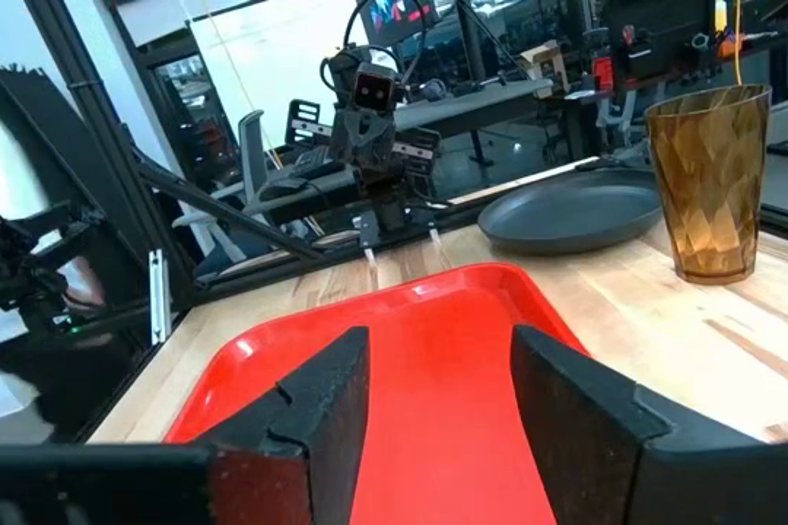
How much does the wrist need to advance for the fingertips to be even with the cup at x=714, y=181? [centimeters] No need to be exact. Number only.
30
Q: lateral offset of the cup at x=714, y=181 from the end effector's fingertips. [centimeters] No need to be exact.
right by 25
